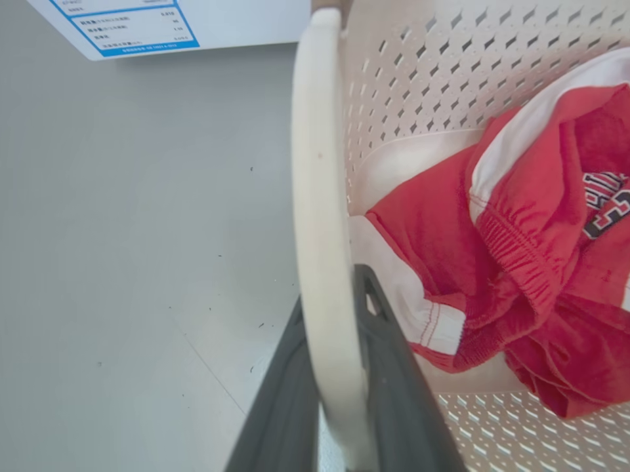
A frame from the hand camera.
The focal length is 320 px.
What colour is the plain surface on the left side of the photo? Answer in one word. Grey
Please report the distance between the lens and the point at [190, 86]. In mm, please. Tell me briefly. 273 mm.
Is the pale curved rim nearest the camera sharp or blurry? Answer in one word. Blurry
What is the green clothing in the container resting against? The clothing is red and white, not green; it's against the container's perforated side.
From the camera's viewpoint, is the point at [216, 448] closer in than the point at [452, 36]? No
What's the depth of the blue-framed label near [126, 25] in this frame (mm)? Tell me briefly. Close to 222 mm.
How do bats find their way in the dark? Many bats make high-pitched calls and listen for the echoes.
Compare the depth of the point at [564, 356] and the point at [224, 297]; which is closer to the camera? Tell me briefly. The point at [564, 356], by the look of it.
